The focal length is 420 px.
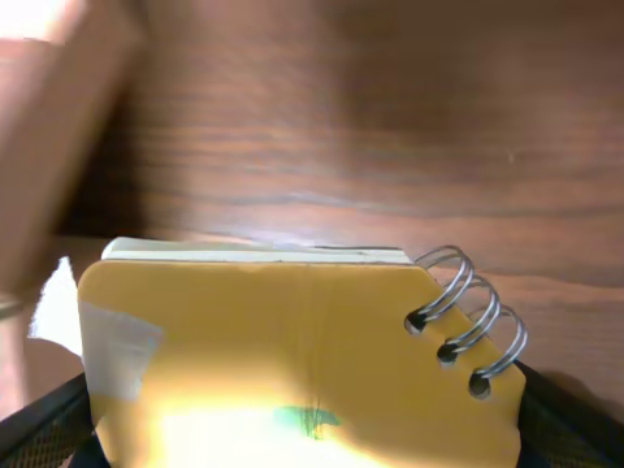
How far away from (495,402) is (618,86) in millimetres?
180

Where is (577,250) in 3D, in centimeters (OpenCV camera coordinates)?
(12.9, 0.8, 20.4)

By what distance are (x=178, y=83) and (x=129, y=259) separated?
16.6cm

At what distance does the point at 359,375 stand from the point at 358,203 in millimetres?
149

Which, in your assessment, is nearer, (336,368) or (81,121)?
(336,368)

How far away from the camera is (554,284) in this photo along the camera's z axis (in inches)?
8.25

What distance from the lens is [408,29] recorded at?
0.627 ft

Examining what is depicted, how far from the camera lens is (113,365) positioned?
2.79 inches

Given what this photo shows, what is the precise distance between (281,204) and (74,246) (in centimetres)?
12.6

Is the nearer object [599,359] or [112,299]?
[112,299]

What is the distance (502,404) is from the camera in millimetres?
72

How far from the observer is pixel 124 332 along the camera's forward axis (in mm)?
70

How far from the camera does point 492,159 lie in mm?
200

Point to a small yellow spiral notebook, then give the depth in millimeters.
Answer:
(276, 371), 71 millimeters

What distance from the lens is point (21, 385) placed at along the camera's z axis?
0.146m

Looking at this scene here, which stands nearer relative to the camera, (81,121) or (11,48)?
(81,121)

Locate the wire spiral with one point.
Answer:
[497,307]

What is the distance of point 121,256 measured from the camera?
0.071 m

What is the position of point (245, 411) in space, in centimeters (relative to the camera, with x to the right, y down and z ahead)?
(-1.1, 3.0, 7.2)
